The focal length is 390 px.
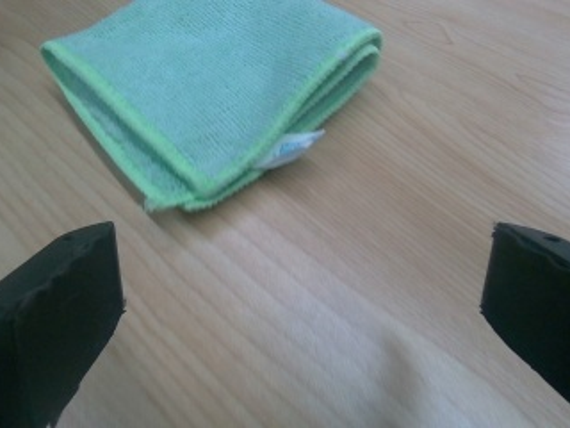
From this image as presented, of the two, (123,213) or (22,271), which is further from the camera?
(123,213)

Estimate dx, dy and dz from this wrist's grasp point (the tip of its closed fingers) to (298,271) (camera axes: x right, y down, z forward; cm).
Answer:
(0.2, 1.6, 3.8)

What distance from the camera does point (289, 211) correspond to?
0.165 meters

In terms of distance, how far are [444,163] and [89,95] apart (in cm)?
16.7

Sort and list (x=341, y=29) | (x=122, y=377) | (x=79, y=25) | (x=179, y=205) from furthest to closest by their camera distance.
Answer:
(x=79, y=25) → (x=341, y=29) → (x=179, y=205) → (x=122, y=377)

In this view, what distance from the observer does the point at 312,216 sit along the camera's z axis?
163mm

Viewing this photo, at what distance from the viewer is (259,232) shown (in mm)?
159

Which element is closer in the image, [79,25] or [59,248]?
[59,248]

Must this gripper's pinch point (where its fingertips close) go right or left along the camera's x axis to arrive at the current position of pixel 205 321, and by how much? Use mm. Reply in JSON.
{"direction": "left", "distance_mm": 33}

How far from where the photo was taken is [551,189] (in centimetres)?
17.0

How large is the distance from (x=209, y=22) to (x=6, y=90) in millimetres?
119

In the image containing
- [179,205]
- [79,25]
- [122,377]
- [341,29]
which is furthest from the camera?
[79,25]

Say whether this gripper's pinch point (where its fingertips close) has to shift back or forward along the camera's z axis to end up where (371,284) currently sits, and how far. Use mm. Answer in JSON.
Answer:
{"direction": "forward", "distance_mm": 36}

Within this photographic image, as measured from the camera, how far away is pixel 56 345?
65mm

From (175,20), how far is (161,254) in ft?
0.417

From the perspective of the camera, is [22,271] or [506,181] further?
[506,181]

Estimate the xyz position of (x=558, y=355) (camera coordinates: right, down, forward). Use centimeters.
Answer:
(5.3, 2.7, 7.7)

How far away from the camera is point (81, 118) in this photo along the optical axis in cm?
18.0

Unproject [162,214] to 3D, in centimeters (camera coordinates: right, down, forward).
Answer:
(-5.2, 0.0, 16.4)

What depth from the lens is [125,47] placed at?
0.192 m

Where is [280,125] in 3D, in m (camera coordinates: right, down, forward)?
(-0.002, -0.038, 0.166)

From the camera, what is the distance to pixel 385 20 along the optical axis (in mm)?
231

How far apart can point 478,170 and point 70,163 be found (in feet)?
0.615

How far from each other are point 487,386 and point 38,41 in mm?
286

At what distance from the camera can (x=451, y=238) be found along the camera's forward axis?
0.158 m

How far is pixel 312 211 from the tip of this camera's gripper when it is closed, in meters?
0.053

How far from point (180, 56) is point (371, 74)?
3.90 inches
